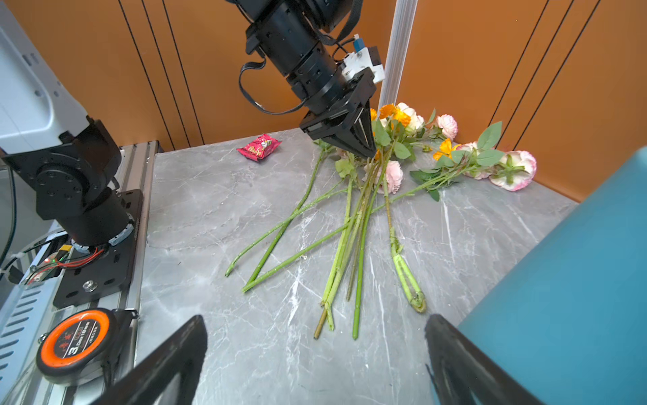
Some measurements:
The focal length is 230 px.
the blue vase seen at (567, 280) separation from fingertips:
11.6 centimeters.
